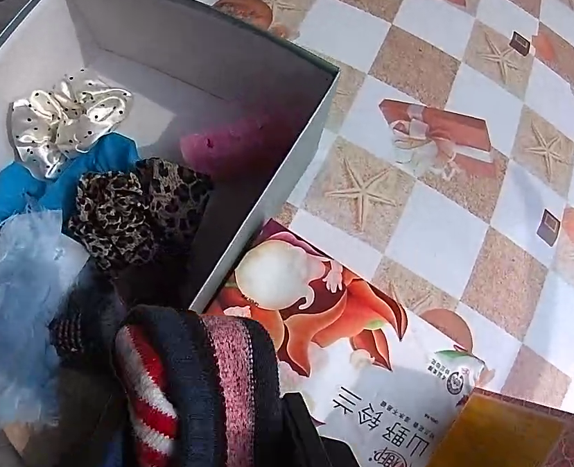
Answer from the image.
<question>Where along the depth axis is the spot at pixel (25, 444), counting from the camera? (in cm) Answer in JSON.</question>
<answer>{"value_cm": 19.3}</answer>
<question>distance camera the spot at pixel (346, 337)
(in cm) Answer in JSON.</question>
<answer>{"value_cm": 21.3}</answer>
<question>In this photo, does the spot at pixel (47, 337) lie less than 33 cm from the point the shot was taken from? Answer in JSON.</question>
<answer>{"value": true}</answer>
<question>What's nearer the camera in this picture, the spot at pixel (82, 331) or the spot at pixel (340, 169)? Answer in JSON.</question>
<answer>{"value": "spot at pixel (82, 331)"}</answer>
<question>Any idea how far the spot at pixel (134, 262) is from the spot at pixel (82, 331)? (in cm) Answer in JSON.</question>
<answer>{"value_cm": 5.0}</answer>
<question>Give me the range from the camera to the spot at pixel (134, 262). (in cm) Answer in JSON.</question>
<answer>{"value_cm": 23.4}</answer>
<question>How far off is the spot at pixel (93, 344) from whoever took this picture? (in cm) Answer in JSON.</question>
<answer>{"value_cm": 21.2}</answer>
